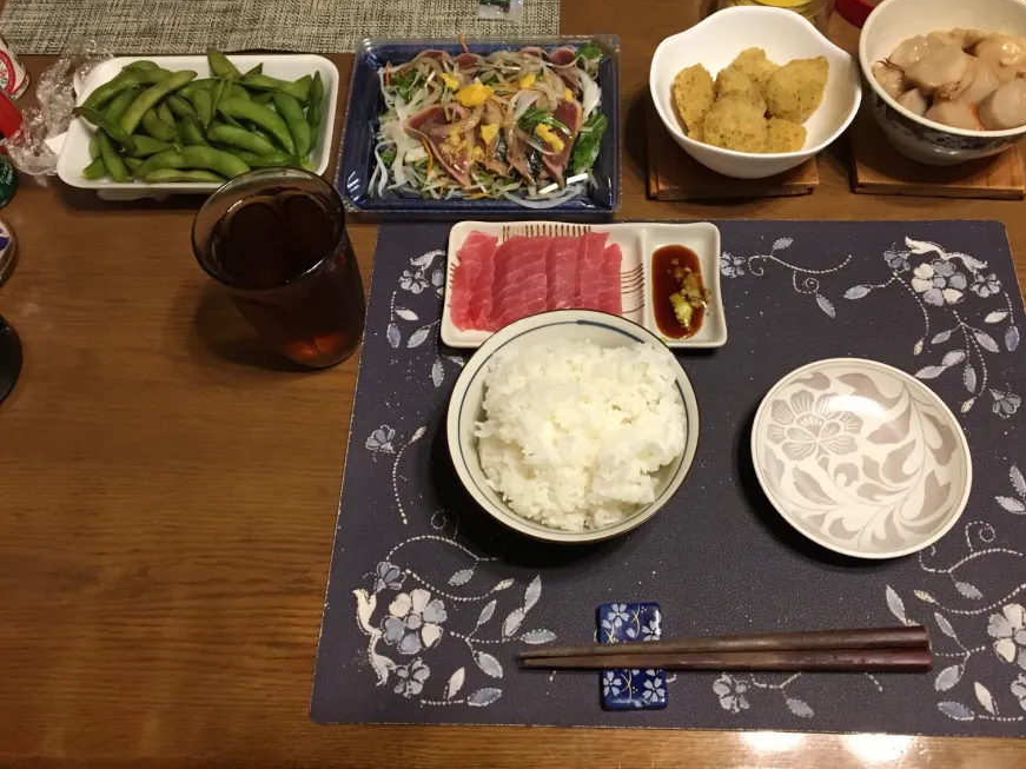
Q: How wide should I open the fingers to get around the bowl of white rice near (x=573, y=425)?
A: 12.3 cm
Q: I'm curious how long the dark wooden chopstick near (x=741, y=661) is.
A: 21.3 cm
Q: What distance is there between the bowl of white rice near (x=573, y=425) and the white tray of edamame near (x=194, y=64)?
A: 41.4 cm
Q: Planning a pinch grasp on the dark wooden chopstick near (x=741, y=661): how wide is it?
A: 0.7 cm
Q: For my lab report, what is the width of the blue and white bowl near (x=474, y=413)?
A: 12.7 cm
Q: Please compute the straight-line distance between the blue and white bowl near (x=474, y=413) and the dark wooden chopstick near (x=741, y=661).
A: 19.4 cm
Q: Let me know the length of the white tray of edamame near (x=194, y=64).
A: 19.7 cm
Q: Estimate the camera's range to the white tray of edamame near (x=194, y=64).
A: 69.5 cm
